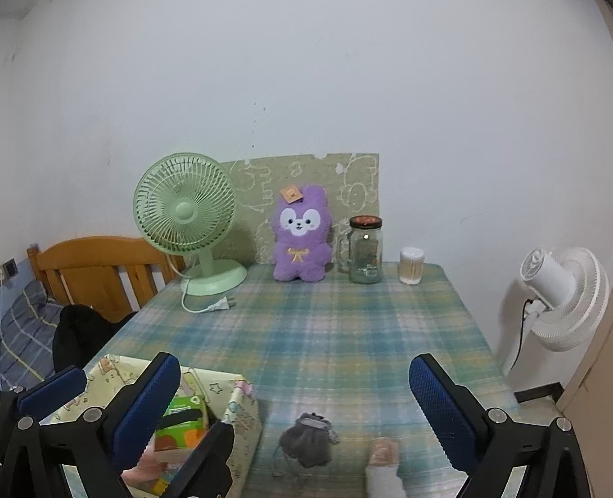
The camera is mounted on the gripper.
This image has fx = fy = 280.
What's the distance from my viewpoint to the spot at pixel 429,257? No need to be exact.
69 cm

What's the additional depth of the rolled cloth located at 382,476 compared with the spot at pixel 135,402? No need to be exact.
13 cm

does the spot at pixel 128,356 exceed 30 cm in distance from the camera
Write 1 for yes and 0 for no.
1

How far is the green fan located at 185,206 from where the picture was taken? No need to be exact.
49 cm

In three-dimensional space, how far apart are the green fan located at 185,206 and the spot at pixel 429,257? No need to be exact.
60 cm

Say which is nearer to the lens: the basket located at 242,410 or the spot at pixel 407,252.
the basket located at 242,410

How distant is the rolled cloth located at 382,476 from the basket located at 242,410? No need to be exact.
16 cm

